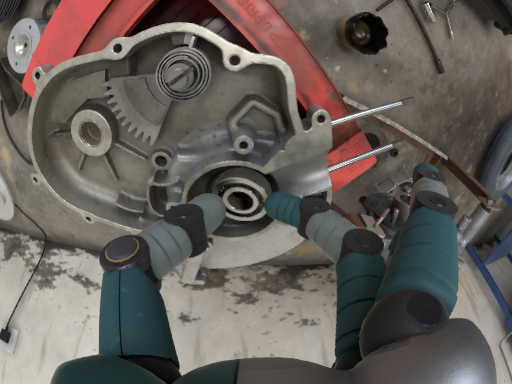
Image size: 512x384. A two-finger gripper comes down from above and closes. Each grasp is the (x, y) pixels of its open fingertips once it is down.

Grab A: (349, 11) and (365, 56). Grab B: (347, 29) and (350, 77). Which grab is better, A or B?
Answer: A

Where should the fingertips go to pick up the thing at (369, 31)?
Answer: [[349, 10], [352, 54]]

